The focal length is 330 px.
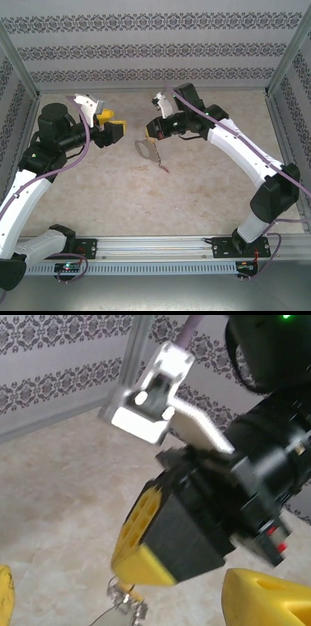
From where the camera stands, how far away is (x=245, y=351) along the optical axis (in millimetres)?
210

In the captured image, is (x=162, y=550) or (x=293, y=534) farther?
(x=293, y=534)

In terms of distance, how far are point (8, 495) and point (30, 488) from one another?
0.04 m

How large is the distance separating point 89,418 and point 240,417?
0.63 metres

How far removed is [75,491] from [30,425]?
234 millimetres

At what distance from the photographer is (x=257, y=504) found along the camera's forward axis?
0.607 ft

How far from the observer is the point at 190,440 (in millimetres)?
223

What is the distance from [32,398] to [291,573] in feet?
2.08

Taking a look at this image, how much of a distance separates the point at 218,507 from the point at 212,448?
37 mm

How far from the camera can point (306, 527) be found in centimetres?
74.0

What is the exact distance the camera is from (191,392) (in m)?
0.87

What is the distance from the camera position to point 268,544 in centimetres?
19.2

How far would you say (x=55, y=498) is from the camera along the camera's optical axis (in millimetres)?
590

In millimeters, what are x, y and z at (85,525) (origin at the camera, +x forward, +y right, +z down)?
(566, -121, 96)

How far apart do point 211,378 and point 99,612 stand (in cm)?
60.0

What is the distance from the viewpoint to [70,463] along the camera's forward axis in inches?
26.49

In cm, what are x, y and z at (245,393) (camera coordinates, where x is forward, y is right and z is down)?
(79.4, 20.7, -18.1)

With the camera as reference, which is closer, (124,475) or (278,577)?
(278,577)

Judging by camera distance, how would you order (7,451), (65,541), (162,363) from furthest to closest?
(7,451), (65,541), (162,363)

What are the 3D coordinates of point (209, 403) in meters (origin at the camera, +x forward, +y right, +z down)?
(0.856, 0.134, -0.171)

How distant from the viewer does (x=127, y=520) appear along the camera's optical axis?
0.24 meters

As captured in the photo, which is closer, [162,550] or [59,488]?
[162,550]

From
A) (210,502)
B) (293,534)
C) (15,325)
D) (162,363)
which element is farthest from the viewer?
(293,534)
